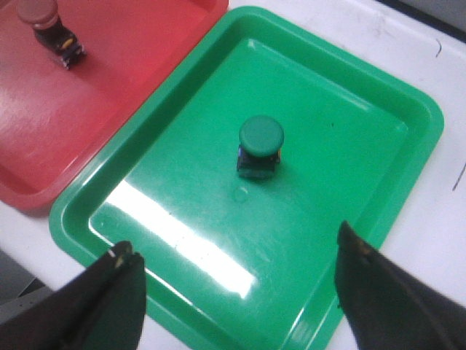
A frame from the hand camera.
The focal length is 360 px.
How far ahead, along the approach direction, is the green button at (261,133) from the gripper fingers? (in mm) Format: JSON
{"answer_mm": 187}

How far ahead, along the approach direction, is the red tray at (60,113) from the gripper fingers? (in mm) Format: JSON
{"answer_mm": 274}

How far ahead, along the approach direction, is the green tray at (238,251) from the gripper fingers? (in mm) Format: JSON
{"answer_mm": 186}

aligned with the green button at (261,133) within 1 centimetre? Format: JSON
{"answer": false}

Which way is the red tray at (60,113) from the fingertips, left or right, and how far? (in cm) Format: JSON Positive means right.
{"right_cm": -18.3}

